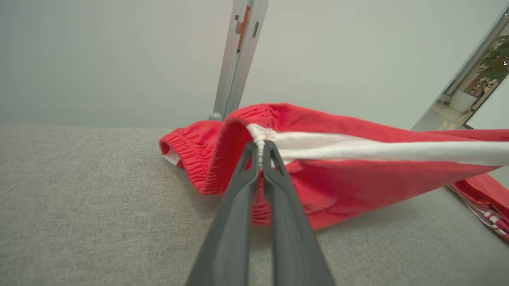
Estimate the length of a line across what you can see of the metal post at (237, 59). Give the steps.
True size ≈ 7.6 cm
Edge pixels: (223, 56), (251, 62)
Size in pixels = √((251 − 223)² + (62 − 56)²) = 29 px
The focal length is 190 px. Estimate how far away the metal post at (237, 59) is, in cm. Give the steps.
Depth = focal length × true size / size in pixels = 190 × 7.6 / 29 = 49.8 cm
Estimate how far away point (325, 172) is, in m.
0.118
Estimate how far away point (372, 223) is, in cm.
20.4
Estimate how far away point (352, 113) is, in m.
0.772
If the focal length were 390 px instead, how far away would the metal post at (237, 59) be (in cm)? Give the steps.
Depth = focal length × true size / size in pixels = 390 × 7.6 / 29 = 102.2 cm
